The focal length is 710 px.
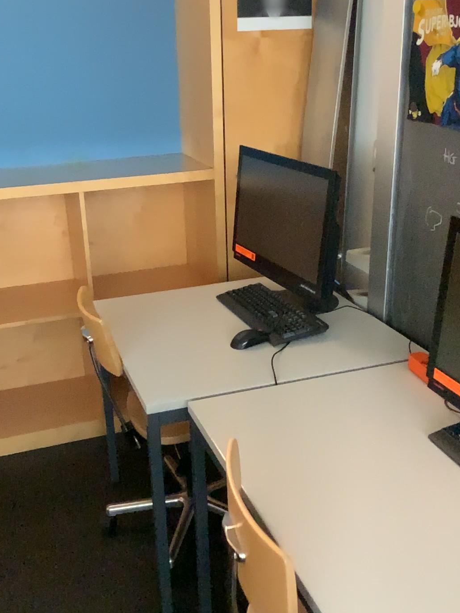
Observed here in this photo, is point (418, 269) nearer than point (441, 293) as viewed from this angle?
No

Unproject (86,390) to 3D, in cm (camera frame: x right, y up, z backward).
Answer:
(-65, -38, -321)

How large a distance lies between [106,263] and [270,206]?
1.16 metres

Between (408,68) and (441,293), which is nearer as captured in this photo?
(441,293)

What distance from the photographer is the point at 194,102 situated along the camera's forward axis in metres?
2.84

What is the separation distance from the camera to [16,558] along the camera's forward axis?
2271 millimetres

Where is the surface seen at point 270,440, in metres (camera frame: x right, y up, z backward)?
(0.09, -0.29, -1.55)

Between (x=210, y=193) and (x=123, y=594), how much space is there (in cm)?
153

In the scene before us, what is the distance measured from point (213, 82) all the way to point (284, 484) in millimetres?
1727

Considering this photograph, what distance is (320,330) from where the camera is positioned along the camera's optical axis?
6.93 ft

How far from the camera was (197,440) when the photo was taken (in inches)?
69.1

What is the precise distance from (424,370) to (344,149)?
1.13 metres

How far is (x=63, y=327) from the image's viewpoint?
10.8 ft

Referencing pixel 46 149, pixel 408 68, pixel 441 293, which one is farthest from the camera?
pixel 46 149

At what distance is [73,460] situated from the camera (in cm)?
279

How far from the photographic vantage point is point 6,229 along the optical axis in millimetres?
3008

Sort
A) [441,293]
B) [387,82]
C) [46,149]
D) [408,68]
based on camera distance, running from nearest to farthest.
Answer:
[441,293] → [408,68] → [387,82] → [46,149]

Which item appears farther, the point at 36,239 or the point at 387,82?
the point at 36,239

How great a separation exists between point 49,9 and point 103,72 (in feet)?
1.02

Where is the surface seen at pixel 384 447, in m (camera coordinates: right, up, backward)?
(0.33, -0.30, -1.52)

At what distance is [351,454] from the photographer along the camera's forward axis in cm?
150

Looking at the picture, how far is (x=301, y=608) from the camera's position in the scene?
1.20 metres

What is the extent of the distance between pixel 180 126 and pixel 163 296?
90 cm
